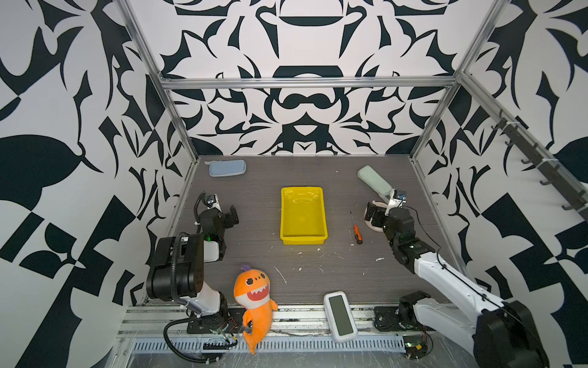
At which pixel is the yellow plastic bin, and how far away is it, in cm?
(303, 220), 100.4 cm
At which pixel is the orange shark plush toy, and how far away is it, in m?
(251, 289), 0.735 m
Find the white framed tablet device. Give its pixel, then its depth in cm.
(341, 319), 71.4 cm
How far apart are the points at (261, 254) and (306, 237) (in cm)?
19.2
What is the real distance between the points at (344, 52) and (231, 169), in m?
0.71
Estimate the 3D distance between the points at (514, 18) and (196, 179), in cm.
137.1
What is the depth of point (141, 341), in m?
0.71
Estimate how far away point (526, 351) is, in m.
0.41
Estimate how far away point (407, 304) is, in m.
0.67
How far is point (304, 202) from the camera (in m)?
1.06
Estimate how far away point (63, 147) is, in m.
0.56
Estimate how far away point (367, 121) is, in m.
1.13
